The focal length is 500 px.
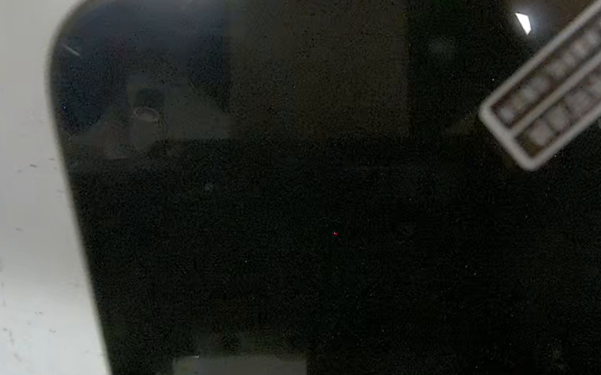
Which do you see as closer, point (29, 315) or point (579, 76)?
point (579, 76)

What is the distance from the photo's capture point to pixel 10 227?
187mm

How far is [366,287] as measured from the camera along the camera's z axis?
0.066m

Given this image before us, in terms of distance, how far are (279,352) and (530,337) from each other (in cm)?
3.3

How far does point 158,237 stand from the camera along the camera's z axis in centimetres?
6.3

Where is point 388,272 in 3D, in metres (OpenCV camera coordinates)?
(0.011, 0.010, 0.064)

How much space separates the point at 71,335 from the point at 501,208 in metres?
0.164

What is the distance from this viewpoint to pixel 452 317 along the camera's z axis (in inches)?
2.64

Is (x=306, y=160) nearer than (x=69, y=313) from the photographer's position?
Yes

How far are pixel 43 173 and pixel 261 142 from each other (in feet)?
0.514

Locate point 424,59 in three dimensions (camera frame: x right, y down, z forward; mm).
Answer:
(13, -13, 52)

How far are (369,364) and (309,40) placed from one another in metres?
0.042

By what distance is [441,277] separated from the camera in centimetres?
6.4

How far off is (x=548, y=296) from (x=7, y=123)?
0.189 meters

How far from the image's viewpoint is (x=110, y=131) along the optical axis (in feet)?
0.188

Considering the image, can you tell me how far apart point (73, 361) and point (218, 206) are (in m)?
0.146

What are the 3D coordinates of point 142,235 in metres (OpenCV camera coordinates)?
(-0.019, 0.005, 0.063)

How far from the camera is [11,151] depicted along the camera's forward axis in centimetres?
18.9

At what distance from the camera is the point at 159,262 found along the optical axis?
65mm

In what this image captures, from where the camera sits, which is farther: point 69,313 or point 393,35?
point 69,313

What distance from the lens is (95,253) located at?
6.5 centimetres
